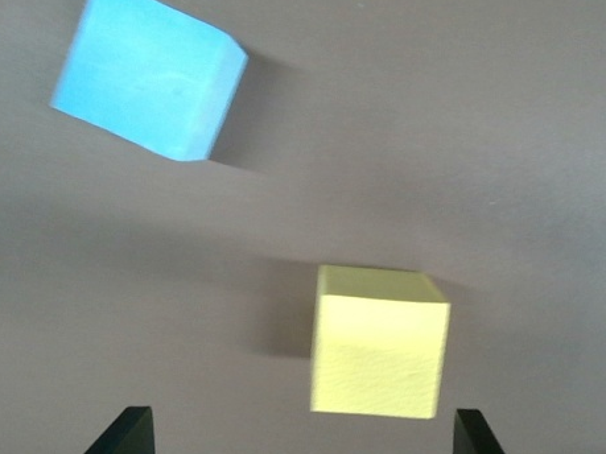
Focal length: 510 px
Prompt: Please tell me the depth of the loose yellow block near x=380, y=342 as seen from the camera. Give it in centimeters. No need to be exact. Write numbers in words.
Response: Twenty-four centimetres

Prompt: From the camera, how far is the loose light blue block near x=147, y=66? Give it in centimeters. No need to be exact. Write numbers in words.
Response: Twenty-three centimetres

Prompt: How far does point x=118, y=370 lie from the point of view of this shot? Give it in centimeters. No need to be exact. Write numbers in words.
Response: Thirty-two centimetres

Prompt: Which would the camera see as farther away: point x=21, y=42 or point x=149, y=41?
Response: Point x=21, y=42

Prompt: Determine the additional camera distance of point x=226, y=225 over point x=407, y=400. Give it in centimeters. No need to be exact. Write numbers in words.
Response: Five centimetres

Prompt: Find the distance between point x=164, y=143 and the camera. Give it in centimeters. No need to be exact. Write numbers in words.
Response: Twenty-three centimetres

